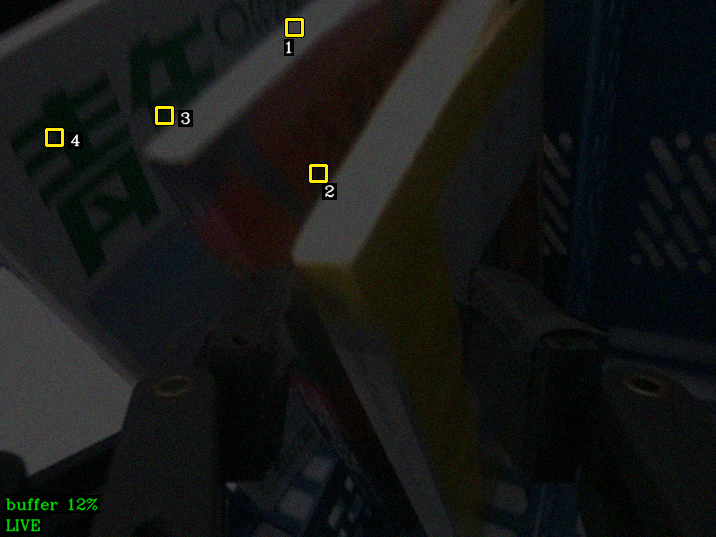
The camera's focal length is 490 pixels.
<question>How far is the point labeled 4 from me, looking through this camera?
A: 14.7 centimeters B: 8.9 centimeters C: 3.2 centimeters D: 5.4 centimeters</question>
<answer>A</answer>
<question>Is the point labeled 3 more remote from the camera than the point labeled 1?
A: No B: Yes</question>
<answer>B</answer>
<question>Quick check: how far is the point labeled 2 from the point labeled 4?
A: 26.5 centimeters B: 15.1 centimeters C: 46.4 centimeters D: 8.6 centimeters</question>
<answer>D</answer>
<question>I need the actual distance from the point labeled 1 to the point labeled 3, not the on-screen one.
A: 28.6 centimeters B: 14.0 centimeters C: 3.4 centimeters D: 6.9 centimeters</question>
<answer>D</answer>
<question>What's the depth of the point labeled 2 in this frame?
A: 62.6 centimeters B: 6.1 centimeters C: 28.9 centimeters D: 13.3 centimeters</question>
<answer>D</answer>
